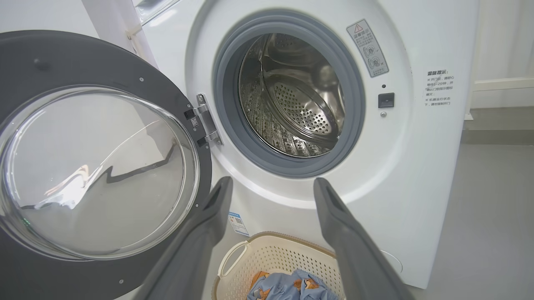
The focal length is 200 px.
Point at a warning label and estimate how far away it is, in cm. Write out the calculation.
Pixel: (367, 48)
Opposite edges: (355, 23), (381, 74)
Size in pixels = sqrt((381 - 355)**2 + (74 - 23)**2) = 57 px
True size ~ 7.8 cm
Distance = focal length * true size / size in pixels = 200 * 7.8 / 57 = 27.4 cm
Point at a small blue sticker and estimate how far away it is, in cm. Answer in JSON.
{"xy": [238, 223], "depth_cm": 67.7}
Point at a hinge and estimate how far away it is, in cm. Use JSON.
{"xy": [206, 125], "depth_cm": 50.4}
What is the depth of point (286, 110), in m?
0.739
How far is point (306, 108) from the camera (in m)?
0.690
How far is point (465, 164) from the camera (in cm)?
74.4
